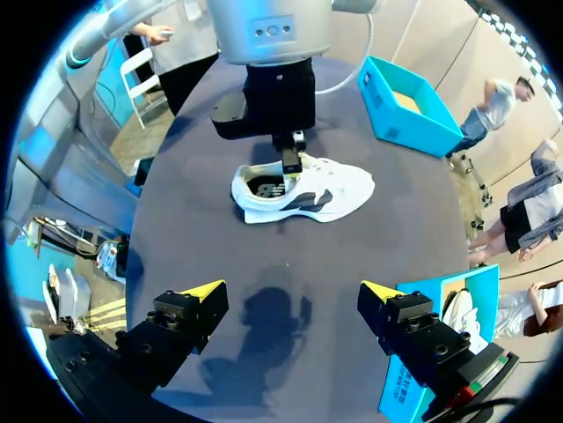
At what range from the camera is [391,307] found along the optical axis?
71mm

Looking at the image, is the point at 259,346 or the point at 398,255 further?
the point at 398,255

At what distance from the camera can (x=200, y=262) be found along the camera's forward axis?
13.21 inches

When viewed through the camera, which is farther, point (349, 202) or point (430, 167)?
point (430, 167)

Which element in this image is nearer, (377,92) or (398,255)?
(398,255)

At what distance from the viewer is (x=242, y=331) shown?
11.81 inches

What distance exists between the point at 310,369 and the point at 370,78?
0.839m

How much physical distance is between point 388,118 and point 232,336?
63.7 cm

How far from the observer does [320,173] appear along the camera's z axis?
317 millimetres

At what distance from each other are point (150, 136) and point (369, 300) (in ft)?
7.010

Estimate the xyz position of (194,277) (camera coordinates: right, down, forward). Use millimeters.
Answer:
(-202, 123, 324)

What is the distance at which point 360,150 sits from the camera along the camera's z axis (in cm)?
45.8

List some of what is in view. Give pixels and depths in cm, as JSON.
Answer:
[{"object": "shoe", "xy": [330, 189], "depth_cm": 32.8}]

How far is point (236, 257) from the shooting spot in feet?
1.136

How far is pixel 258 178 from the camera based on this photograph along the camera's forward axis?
33.4cm

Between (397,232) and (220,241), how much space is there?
398 millimetres

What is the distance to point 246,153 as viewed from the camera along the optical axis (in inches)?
16.70

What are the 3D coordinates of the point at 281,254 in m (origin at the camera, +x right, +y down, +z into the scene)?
(-0.023, 0.073, 0.357)
